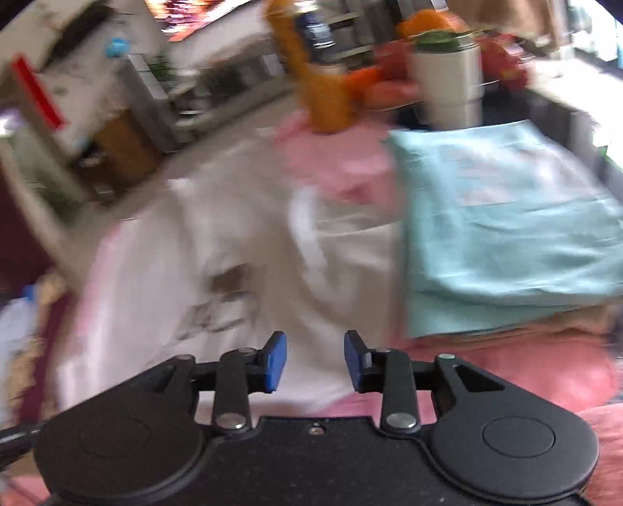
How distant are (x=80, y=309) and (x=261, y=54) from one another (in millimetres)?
2058

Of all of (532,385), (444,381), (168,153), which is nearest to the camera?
(444,381)

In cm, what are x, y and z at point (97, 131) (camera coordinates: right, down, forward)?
(-170.0, -106.8, 156.9)

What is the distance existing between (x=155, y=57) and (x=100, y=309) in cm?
219.9

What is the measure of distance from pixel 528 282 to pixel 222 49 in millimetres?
2370

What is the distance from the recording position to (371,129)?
0.411 m

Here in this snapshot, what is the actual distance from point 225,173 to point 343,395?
1.430 feet

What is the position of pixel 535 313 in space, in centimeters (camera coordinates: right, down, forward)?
(14.4, 2.9, 15.2)

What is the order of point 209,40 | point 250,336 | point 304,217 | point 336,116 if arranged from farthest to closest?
point 209,40
point 336,116
point 304,217
point 250,336

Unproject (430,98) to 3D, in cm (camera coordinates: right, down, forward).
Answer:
(15.0, -22.9, 31.9)

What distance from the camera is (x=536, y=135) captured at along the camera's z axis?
243 millimetres

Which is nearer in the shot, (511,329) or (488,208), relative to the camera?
(511,329)

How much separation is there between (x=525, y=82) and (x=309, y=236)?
1.563 feet

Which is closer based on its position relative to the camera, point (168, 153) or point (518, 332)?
point (518, 332)

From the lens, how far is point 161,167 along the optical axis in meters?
1.969

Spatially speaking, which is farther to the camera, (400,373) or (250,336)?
(250,336)

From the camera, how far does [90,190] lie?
74.67 inches

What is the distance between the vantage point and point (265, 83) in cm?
181.0

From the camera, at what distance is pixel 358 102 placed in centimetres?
43.1

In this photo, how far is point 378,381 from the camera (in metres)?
0.090

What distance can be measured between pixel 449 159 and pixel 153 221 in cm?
51.3

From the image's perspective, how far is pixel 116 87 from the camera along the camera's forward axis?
1550mm

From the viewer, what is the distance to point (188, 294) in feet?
1.073
